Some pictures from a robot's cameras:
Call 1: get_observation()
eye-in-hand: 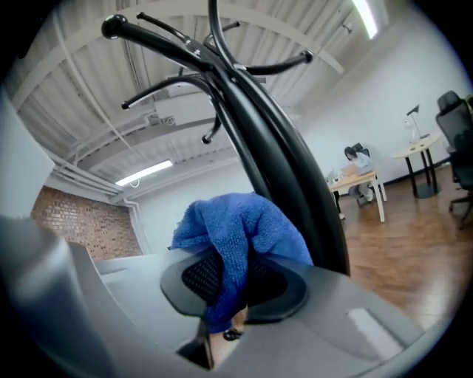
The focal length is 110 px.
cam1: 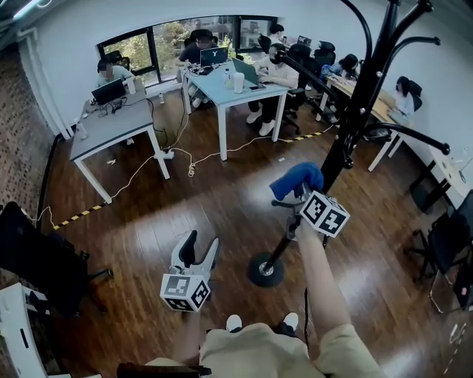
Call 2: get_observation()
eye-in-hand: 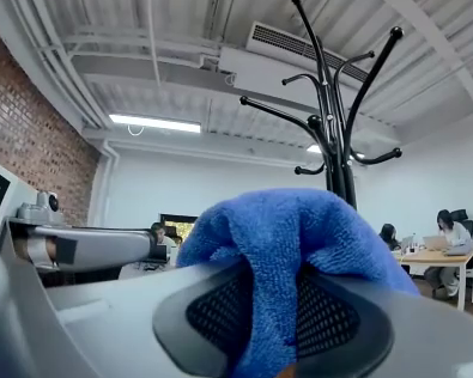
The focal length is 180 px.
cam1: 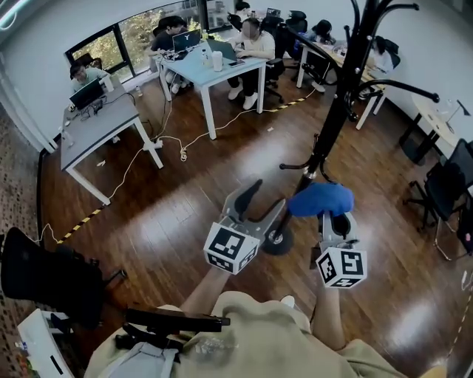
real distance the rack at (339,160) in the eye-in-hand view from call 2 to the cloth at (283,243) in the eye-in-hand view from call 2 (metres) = 0.3
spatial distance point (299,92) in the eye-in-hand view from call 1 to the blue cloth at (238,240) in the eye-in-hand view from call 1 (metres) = 3.4
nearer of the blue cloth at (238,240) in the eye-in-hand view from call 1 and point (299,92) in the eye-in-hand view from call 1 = blue cloth at (238,240) in the eye-in-hand view from call 1
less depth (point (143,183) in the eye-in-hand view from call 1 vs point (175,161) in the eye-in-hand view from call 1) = point (143,183) in the eye-in-hand view from call 1
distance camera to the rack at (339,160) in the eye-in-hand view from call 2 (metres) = 0.3
